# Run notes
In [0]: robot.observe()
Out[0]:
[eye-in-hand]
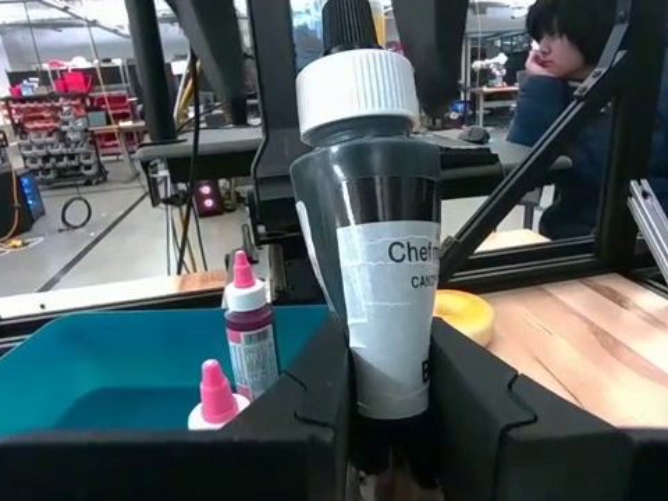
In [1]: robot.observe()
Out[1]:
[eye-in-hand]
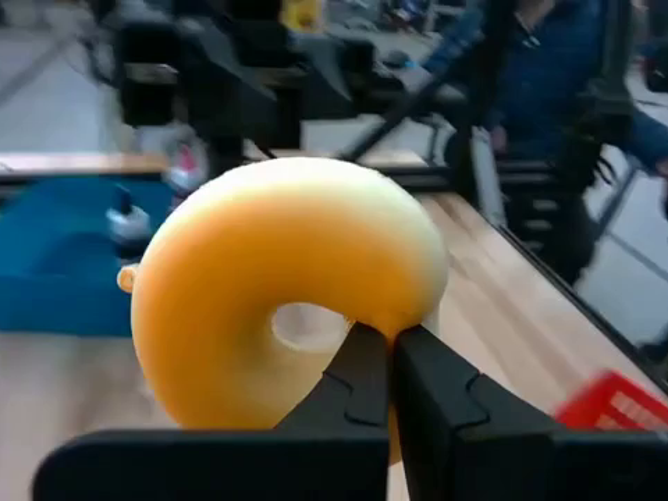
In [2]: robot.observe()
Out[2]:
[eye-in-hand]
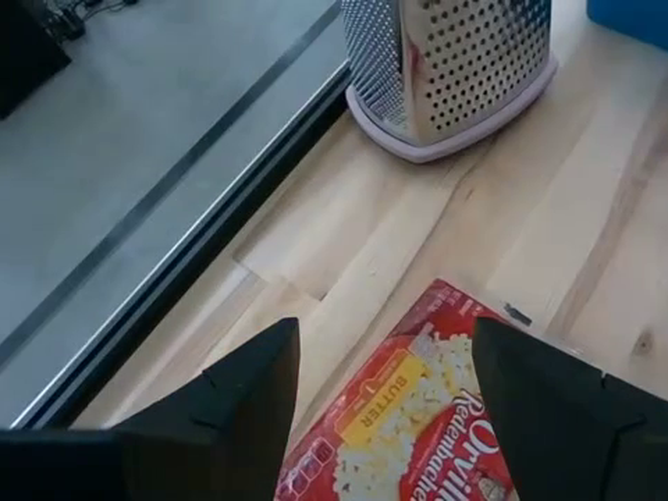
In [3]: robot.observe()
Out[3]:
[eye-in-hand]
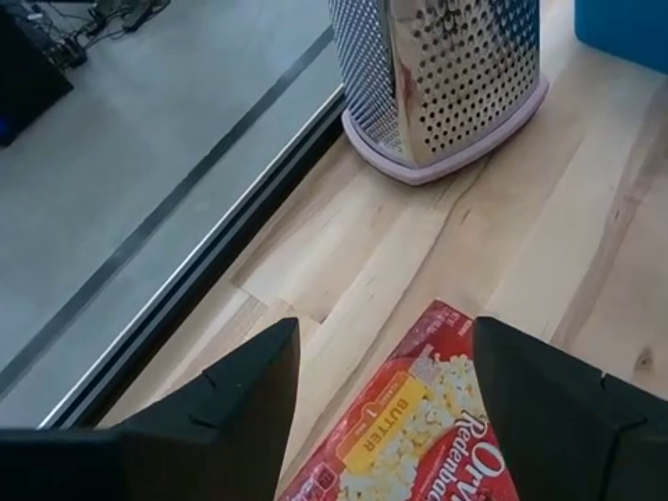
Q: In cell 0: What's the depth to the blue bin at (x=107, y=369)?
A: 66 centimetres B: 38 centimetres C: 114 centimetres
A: B
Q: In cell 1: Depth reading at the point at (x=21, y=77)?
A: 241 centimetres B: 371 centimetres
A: B
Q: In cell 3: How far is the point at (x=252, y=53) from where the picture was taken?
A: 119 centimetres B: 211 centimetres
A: B
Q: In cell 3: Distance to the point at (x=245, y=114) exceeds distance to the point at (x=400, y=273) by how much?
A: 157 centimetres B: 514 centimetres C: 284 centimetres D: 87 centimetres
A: A
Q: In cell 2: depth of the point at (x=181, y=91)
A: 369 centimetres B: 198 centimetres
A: B
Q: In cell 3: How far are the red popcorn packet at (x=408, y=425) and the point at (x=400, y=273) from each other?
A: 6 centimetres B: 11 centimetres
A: B
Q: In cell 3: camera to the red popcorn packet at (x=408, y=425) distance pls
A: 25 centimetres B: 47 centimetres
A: A
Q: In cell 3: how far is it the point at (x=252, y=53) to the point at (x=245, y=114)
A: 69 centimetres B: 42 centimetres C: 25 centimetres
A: B
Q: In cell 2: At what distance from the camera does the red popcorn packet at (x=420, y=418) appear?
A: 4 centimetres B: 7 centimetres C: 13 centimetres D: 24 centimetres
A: D
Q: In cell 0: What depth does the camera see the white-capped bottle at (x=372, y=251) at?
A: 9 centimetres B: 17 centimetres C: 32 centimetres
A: A
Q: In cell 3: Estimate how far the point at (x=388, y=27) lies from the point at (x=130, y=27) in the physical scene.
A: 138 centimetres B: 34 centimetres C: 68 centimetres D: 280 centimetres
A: D
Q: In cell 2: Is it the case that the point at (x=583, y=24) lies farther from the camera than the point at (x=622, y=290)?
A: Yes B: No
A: A
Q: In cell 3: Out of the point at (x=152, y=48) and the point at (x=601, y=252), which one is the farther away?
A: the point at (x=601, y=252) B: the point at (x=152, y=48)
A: B
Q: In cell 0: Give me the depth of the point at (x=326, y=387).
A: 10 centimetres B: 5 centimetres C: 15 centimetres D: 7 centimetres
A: D
